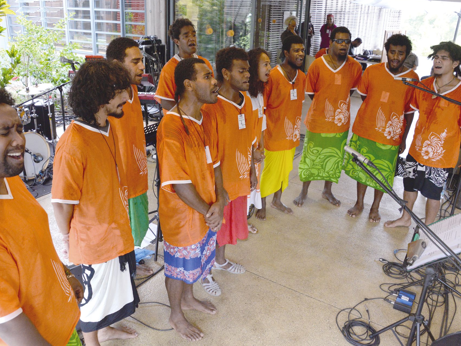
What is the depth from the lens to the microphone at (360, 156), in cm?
184.1
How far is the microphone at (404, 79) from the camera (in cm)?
261.7
